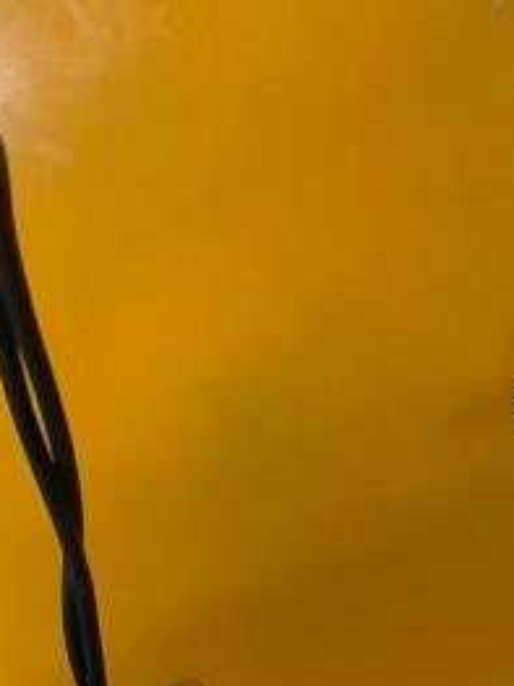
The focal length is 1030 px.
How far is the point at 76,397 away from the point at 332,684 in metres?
0.07

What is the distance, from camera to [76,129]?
0.14 meters

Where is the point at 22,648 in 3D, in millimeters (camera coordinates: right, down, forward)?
(-39, 51, 167)

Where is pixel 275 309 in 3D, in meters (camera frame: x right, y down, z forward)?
(0.003, -0.005, 0.154)

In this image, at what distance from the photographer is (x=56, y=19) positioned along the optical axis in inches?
5.57

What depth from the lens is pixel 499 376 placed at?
15.9 centimetres

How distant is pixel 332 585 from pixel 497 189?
67 millimetres

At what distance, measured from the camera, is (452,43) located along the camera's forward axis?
0.478 ft

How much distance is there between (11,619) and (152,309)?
57 millimetres

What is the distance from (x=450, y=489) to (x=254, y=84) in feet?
0.23

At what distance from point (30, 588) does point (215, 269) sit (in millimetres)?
60

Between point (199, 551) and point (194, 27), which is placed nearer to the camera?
point (194, 27)

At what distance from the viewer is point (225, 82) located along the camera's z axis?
0.476 feet

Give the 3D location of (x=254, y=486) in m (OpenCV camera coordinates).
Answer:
(-0.001, 0.023, 0.162)

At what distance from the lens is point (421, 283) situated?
0.507 ft

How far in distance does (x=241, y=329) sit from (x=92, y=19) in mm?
49

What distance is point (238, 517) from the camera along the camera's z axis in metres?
0.16

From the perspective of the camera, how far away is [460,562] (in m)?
0.17

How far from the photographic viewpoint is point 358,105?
14.7cm
